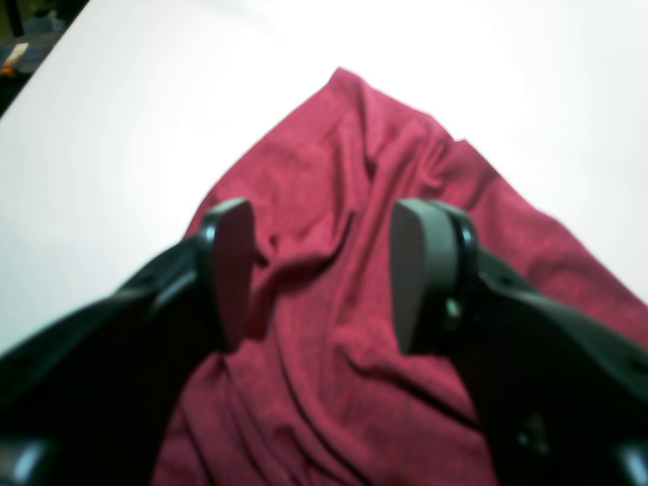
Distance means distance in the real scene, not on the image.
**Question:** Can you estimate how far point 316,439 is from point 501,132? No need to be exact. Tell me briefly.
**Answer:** Roughly 23 centimeters.

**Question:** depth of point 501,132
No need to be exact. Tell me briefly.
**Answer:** Its depth is about 25 centimeters.

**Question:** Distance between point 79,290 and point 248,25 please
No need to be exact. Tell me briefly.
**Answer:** Approximately 29 centimeters.

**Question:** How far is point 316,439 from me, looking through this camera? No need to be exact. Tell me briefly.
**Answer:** Approximately 18 centimeters.

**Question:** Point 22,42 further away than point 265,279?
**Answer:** Yes.

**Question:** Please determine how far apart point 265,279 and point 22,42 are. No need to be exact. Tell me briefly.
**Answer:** Just about 103 centimeters.

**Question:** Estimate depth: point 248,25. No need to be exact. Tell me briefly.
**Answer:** It's roughly 36 centimeters from the lens.

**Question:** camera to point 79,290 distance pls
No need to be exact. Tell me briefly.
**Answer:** It's 24 centimeters away.

